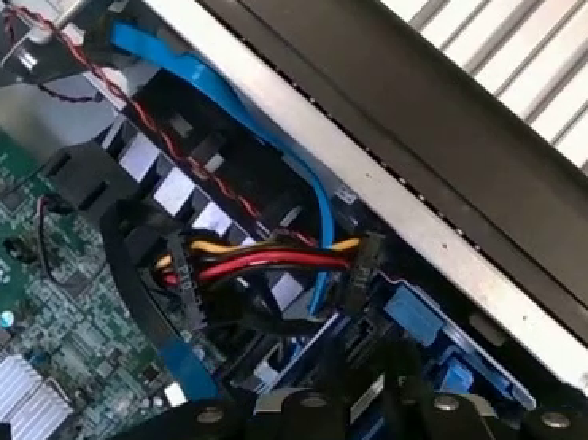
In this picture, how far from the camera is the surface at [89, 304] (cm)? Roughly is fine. 34 cm
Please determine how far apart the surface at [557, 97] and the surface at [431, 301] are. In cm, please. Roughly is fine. 21 cm
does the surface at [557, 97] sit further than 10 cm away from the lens yep
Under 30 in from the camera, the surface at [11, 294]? yep
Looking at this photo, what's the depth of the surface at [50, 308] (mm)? 341 mm
